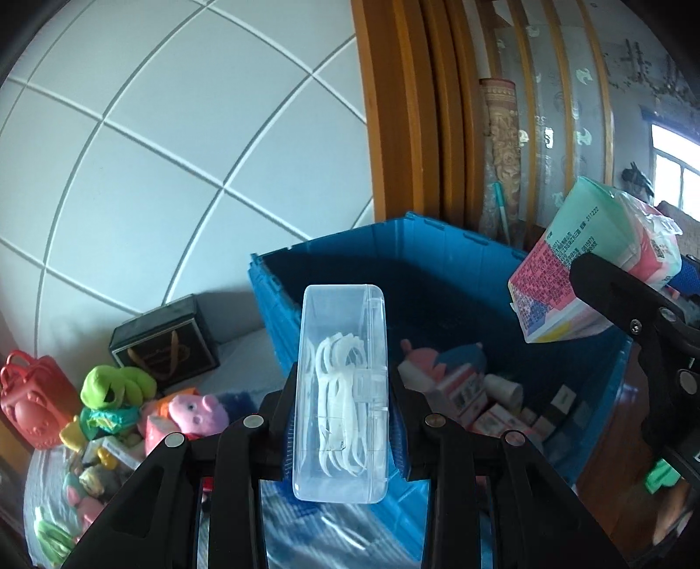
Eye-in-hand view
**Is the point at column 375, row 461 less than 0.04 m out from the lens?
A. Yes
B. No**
B

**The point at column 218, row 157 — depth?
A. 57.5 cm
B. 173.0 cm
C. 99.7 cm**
A

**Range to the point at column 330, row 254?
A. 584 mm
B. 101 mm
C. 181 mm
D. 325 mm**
A

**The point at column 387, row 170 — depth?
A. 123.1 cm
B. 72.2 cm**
B

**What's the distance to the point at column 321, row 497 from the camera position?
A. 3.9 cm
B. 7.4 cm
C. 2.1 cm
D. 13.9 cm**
B

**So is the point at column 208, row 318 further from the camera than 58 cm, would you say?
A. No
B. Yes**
B

